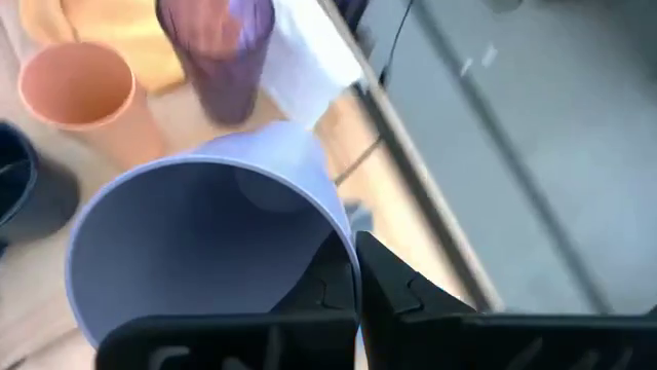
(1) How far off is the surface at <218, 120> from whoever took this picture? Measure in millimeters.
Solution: Estimated at 384 mm.
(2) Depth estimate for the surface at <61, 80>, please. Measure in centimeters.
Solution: The depth is 27.0 cm.
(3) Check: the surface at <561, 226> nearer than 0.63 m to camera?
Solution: no
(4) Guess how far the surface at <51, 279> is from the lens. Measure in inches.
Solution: I'd say 13.0 in.
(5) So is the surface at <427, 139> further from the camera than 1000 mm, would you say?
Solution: yes
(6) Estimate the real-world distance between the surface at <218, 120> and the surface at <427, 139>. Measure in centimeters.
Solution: My estimate is 124.7 cm.
